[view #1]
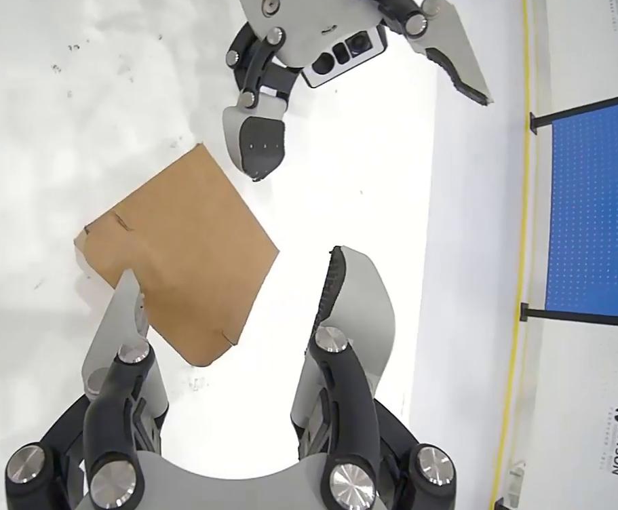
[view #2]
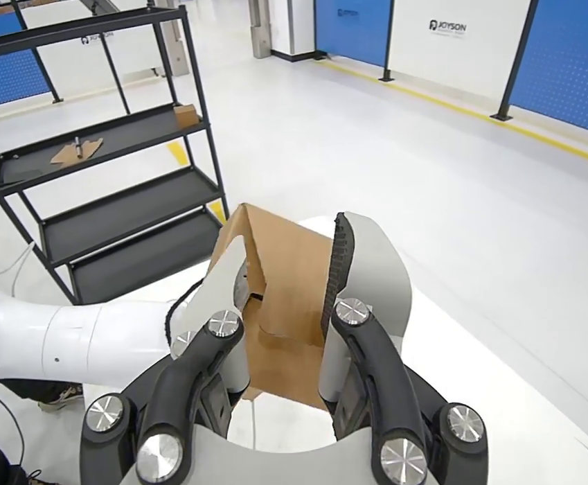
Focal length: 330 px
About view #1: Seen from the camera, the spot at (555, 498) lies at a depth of 238 cm.
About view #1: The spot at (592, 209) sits 249 cm from the camera.
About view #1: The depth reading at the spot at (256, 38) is 19 cm.
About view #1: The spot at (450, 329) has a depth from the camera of 195 cm.
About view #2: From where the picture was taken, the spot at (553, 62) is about 234 cm away.
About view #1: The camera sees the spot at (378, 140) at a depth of 42 cm.
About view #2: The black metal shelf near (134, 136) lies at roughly 129 cm from the camera.
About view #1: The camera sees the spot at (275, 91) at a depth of 21 cm.
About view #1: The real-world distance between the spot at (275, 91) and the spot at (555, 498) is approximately 331 cm.
